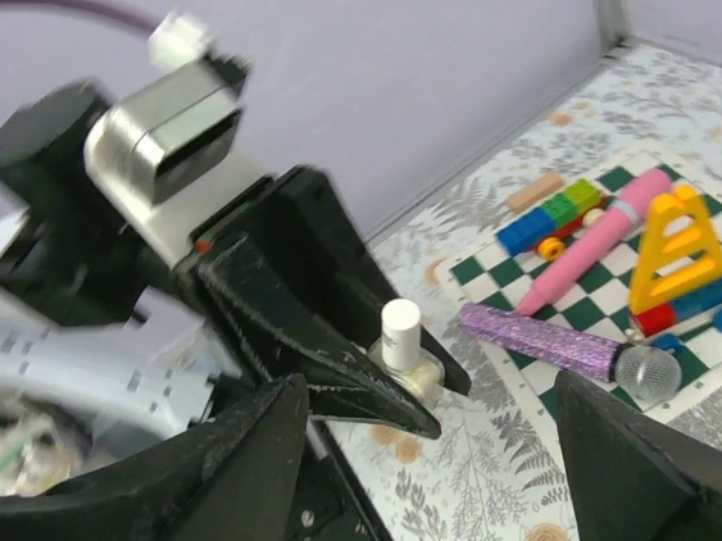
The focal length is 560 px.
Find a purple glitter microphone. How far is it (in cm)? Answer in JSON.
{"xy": [632, 366], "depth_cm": 50.3}
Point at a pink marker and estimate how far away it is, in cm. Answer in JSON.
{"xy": [584, 259], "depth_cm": 62.1}
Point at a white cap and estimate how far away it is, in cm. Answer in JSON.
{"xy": [402, 314], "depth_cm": 22.7}
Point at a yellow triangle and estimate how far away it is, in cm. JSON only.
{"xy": [693, 242], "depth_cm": 47.0}
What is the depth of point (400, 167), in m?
0.86
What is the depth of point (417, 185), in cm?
89.3
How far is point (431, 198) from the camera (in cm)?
83.9
